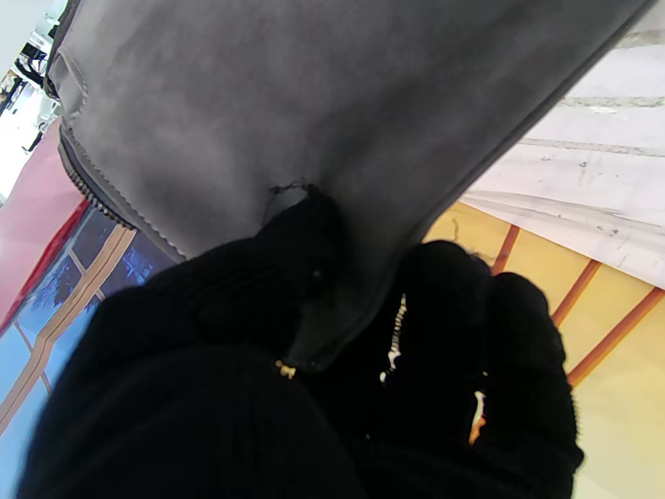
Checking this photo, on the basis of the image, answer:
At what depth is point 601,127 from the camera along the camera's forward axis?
0.858ft

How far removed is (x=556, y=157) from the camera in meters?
0.323

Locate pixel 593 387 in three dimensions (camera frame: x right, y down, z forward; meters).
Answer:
(0.265, 0.141, 0.410)

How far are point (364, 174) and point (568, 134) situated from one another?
235mm

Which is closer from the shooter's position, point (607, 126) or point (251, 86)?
point (251, 86)

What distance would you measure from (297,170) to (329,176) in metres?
0.013

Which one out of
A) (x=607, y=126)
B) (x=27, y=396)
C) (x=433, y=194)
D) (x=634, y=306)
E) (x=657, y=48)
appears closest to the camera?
(x=433, y=194)

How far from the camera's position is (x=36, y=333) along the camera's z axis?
2.725 feet

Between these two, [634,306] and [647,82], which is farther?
[634,306]

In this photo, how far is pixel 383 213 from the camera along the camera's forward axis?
0.121 metres

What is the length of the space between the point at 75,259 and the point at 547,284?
0.967 meters

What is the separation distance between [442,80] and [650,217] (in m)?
0.308

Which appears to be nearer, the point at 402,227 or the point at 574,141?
the point at 402,227

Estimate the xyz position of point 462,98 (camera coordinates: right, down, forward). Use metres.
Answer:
(0.037, -0.044, 0.115)

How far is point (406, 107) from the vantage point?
12.1cm

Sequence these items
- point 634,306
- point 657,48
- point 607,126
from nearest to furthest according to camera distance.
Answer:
1. point 657,48
2. point 607,126
3. point 634,306

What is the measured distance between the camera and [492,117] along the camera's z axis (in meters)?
0.113

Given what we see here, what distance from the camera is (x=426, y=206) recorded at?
0.118 meters

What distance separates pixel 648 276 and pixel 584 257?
0.214ft

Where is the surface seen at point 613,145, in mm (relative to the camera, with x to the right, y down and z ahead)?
(187, -69, 272)

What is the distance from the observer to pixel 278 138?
137mm

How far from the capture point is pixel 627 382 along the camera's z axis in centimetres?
40.9

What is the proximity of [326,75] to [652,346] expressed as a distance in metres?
0.472
